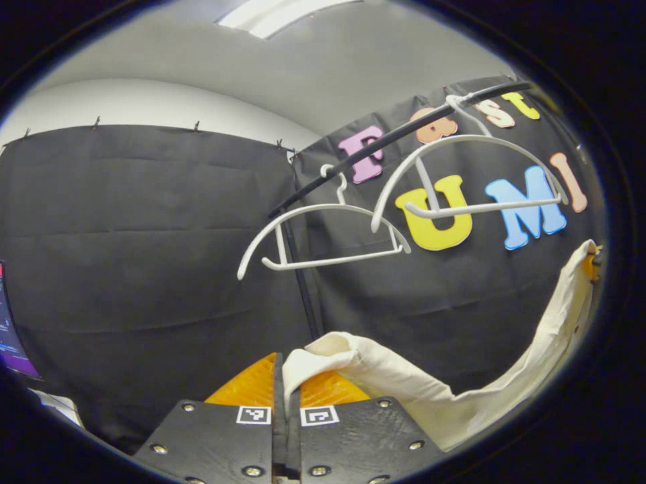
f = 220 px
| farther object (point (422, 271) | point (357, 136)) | Point (357, 136) |
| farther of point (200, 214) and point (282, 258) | Point (200, 214) |
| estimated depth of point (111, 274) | 41.6cm |
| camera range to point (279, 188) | 120.8cm |
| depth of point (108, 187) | 48.8cm |
